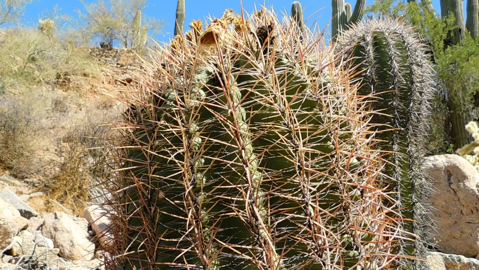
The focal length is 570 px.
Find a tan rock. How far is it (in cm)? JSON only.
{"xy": [69, 235], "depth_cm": 243.1}
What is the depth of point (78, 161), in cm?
363.4
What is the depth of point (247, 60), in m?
1.451
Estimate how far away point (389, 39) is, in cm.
228.0
